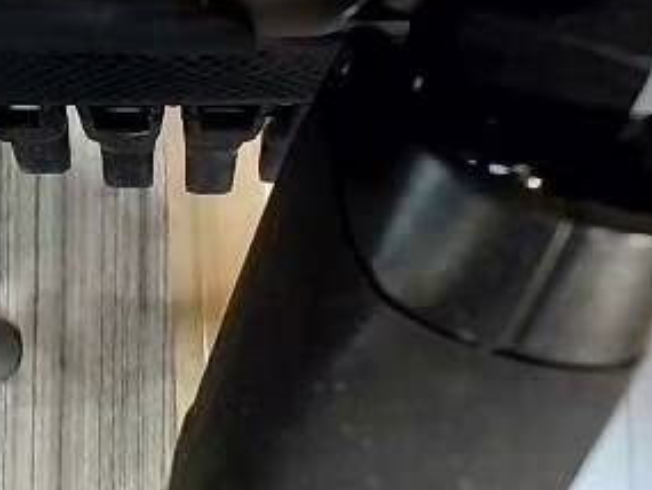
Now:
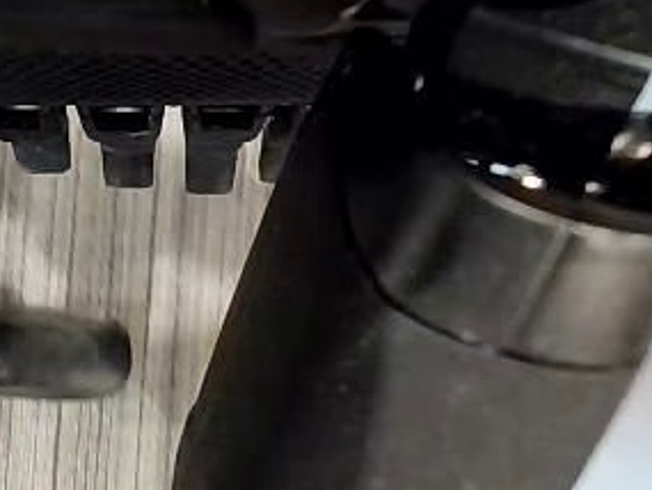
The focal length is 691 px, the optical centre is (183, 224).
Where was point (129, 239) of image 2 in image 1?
[19, 231]
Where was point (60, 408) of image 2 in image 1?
out of view
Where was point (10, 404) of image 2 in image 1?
out of view
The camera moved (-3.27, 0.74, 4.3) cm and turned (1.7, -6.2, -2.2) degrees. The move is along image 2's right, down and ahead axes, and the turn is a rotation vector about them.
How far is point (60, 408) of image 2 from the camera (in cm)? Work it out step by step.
Same point in image 1: out of view, so can't triangulate
Depth by eye ≈ 55.0 cm
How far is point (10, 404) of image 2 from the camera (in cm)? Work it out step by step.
Same point in image 1: out of view, so can't triangulate
Depth by eye ≈ 54.4 cm
